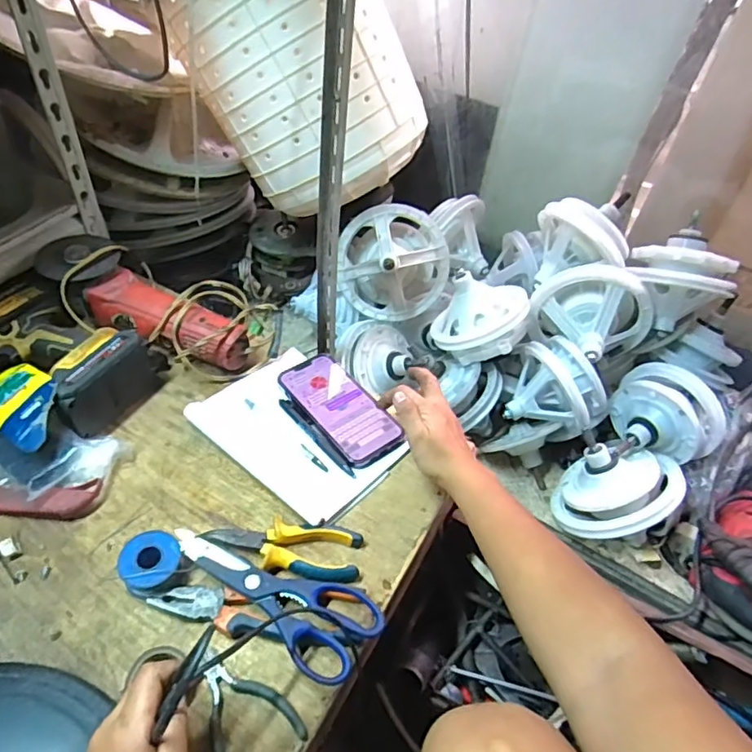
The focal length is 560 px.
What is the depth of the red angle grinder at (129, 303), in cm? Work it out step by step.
Edge pixels: (43, 246), (243, 370)
Real size parallel to the image plane: about 29.9 cm
Size in pixels = sqrt((243 - 43)^2 + (370 - 246)^2) = 235 px
Distance from the camera = focal length * real size / size in pixels = 560 * 29.9 / 235 = 71.3 cm
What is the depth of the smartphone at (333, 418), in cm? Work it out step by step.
Edge pixels: (295, 365), (384, 455)
Real size parallel to the image plane: about 15.1 cm
Size in pixels = sqrt((384 - 295)^2 + (455 - 365)^2) = 127 px
Distance from the camera = focal length * real size / size in pixels = 560 * 15.1 / 127 = 66.6 cm
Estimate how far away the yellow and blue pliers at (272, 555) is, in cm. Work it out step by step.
Edge pixels: (203, 532), (359, 548)
Real size parallel to the image plane: about 15.2 cm
Size in pixels = sqrt((359 - 203)^2 + (548 - 532)^2) = 157 px
Distance from the camera = focal length * real size / size in pixels = 560 * 15.2 / 157 = 54.2 cm
